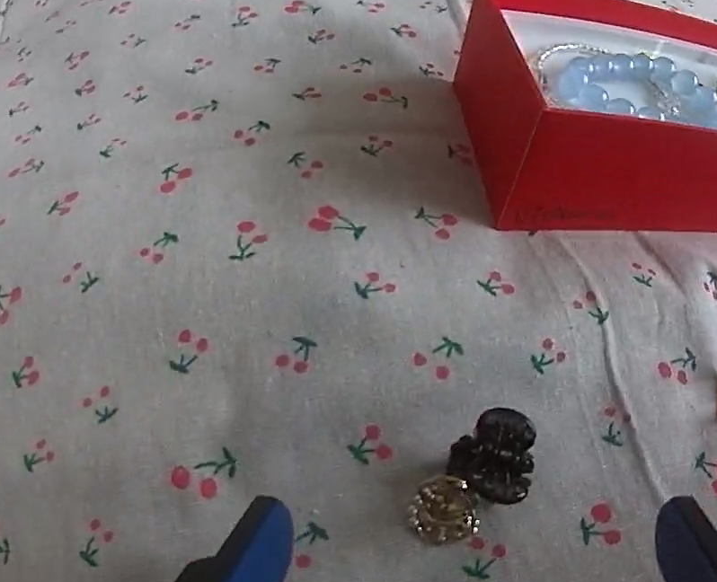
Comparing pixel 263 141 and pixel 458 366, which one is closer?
pixel 458 366

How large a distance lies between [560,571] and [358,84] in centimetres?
20.1

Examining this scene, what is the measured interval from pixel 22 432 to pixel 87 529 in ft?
0.13

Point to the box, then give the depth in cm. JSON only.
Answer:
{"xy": [664, 181], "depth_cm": 17.5}

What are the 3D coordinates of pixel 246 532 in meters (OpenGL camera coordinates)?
(-0.023, -0.045, -0.097)

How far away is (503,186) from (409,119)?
57 millimetres

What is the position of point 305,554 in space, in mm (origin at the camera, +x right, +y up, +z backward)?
(-16, -66, -130)

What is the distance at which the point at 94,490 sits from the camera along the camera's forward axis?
0.447 ft

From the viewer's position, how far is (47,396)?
152 mm

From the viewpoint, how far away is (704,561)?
0.07 m

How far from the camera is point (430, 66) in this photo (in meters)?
0.24

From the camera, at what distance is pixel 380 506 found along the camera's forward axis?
5.39 inches

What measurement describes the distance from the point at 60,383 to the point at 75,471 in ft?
0.10

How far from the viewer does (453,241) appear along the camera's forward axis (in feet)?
0.60

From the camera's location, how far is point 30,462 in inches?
5.54

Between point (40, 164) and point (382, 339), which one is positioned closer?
point (382, 339)

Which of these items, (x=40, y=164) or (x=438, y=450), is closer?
(x=438, y=450)

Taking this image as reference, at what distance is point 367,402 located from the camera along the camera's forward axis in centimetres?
15.1
